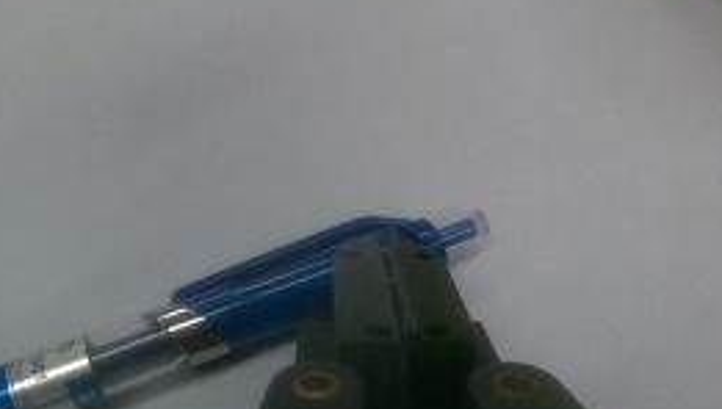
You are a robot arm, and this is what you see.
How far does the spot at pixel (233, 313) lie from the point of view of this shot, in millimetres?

103

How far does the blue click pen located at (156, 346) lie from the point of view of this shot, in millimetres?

99

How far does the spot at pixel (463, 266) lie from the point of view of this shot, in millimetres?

122

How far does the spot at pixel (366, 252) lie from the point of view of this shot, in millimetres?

94

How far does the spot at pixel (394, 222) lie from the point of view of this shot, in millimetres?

122

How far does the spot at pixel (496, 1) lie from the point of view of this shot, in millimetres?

161

